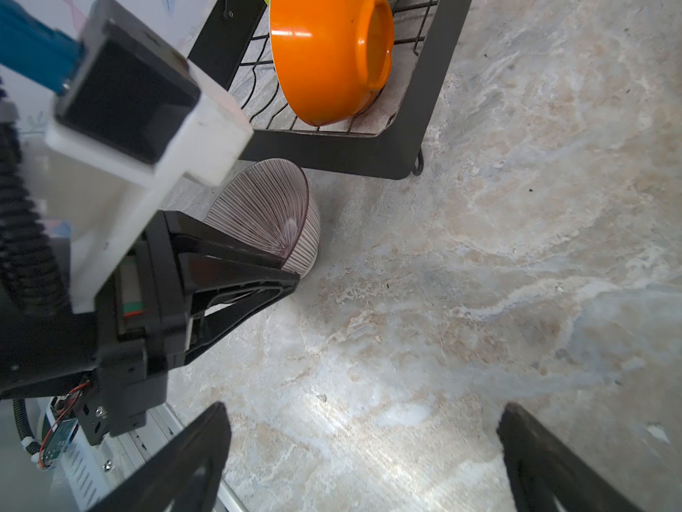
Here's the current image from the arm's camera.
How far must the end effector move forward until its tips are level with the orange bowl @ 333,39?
18.0 cm
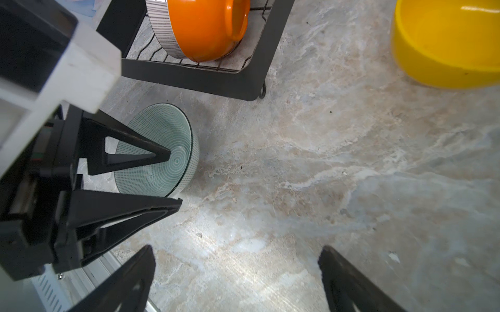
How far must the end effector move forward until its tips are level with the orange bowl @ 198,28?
16.9 cm
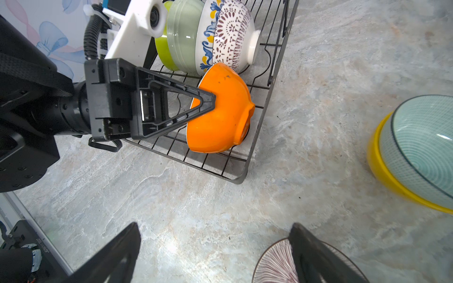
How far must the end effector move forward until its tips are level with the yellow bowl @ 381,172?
8.2 cm
